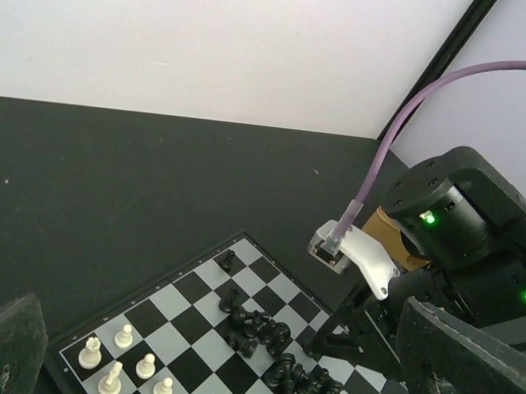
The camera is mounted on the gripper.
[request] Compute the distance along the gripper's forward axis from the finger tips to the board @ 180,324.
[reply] about 20.9 centimetres
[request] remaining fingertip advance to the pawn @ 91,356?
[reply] about 14.9 centimetres
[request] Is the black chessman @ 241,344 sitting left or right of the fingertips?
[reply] right
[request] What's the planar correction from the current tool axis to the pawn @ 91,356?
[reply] left: 10.8 centimetres / down: 18.6 centimetres
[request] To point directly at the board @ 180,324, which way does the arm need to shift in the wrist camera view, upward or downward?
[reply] down
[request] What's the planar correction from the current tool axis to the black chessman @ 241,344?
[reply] right: 1.7 centimetres / down: 22.6 centimetres
